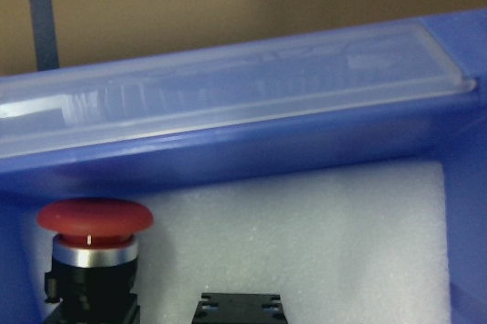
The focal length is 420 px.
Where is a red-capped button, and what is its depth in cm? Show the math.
Pixel: (85, 221)
Edge pixels: (38, 222), (152, 222)
Span in pixels = 152 - 38 = 114 px
Real span ≈ 3.8 cm
Depth = focal length * real span / span in pixels = 420 * 3.8 / 114 = 14.0 cm
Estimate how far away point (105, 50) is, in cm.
18.5
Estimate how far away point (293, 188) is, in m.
0.173
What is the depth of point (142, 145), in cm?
13.0
